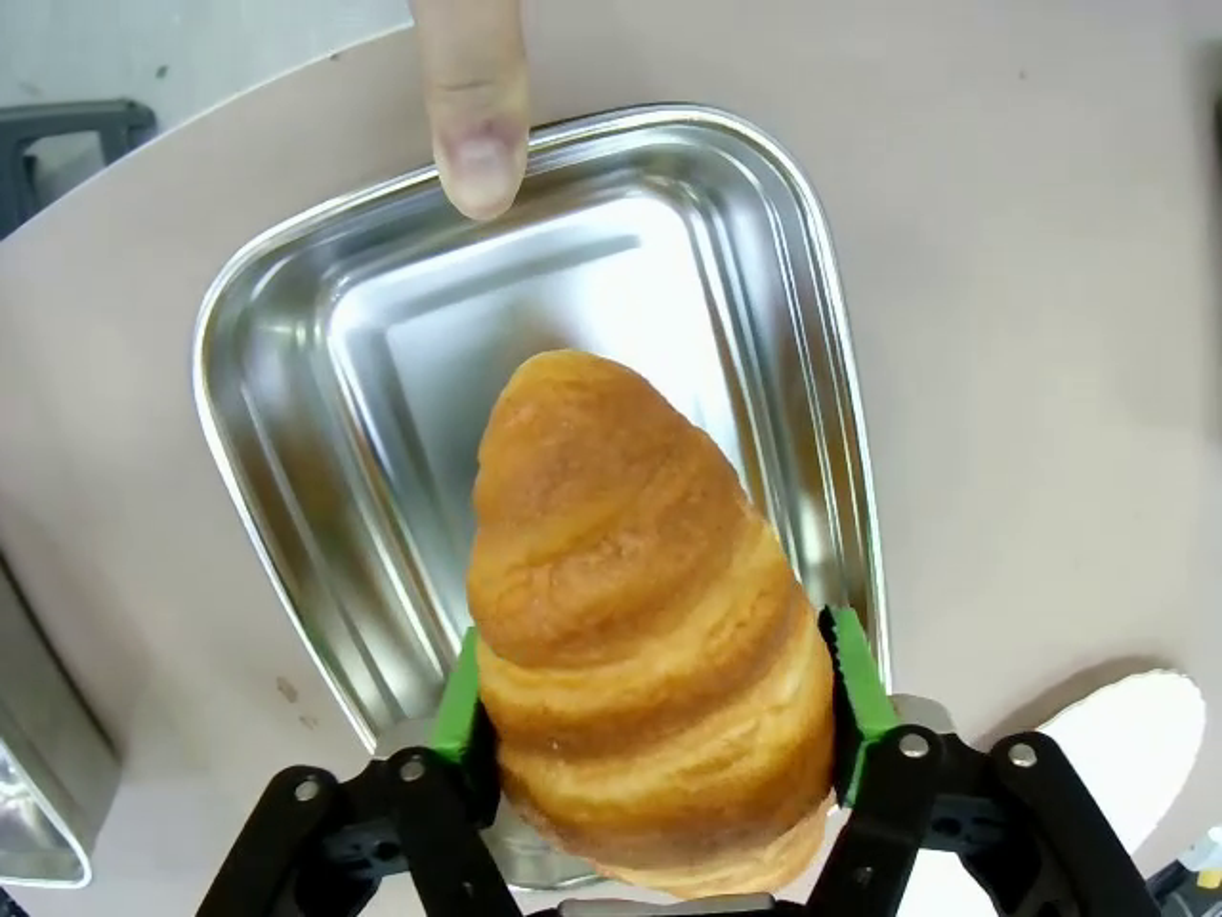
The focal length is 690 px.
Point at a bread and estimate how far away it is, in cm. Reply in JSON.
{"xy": [655, 667], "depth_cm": 9.8}
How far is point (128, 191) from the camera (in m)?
0.15
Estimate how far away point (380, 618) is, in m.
0.17
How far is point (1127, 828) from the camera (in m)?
0.29
